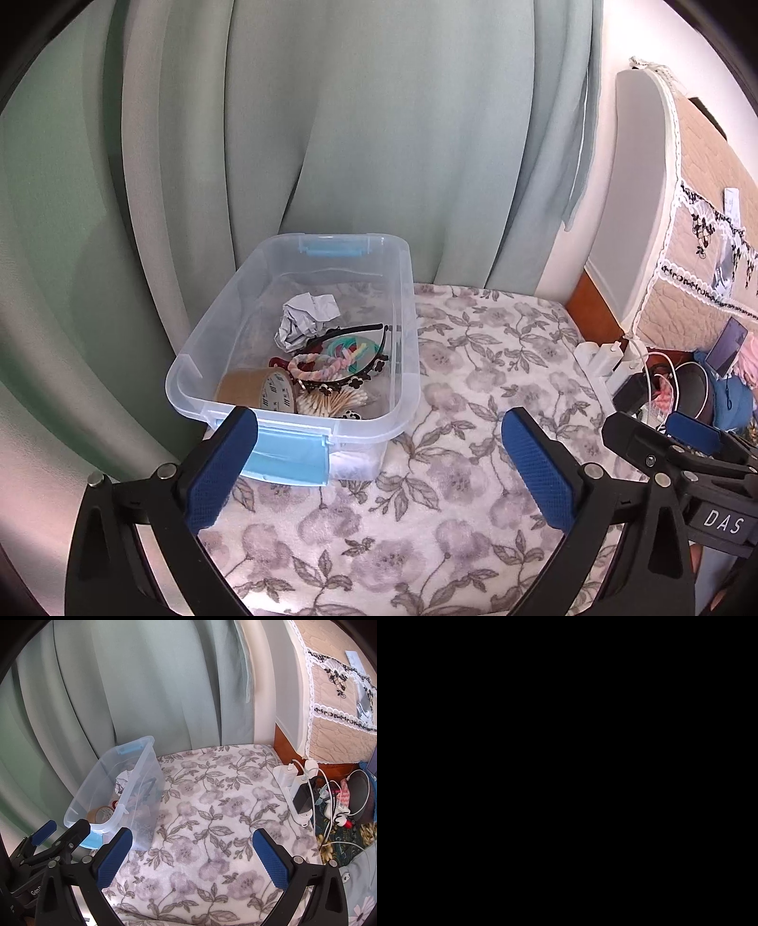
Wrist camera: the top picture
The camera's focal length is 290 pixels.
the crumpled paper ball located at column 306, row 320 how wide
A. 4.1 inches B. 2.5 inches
B
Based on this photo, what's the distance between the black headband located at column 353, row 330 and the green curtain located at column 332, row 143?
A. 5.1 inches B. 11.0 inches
B
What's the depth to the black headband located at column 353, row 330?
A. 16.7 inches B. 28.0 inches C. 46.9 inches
A
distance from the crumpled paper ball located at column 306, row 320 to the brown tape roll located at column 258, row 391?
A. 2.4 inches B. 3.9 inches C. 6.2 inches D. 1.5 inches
C
